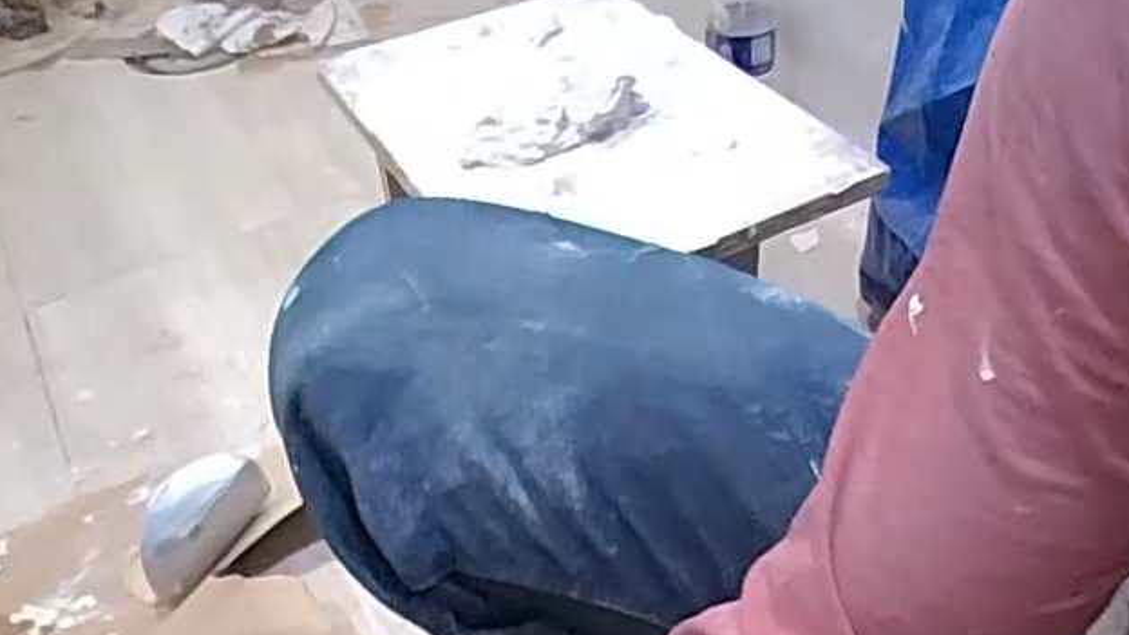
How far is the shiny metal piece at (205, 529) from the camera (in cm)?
77.8
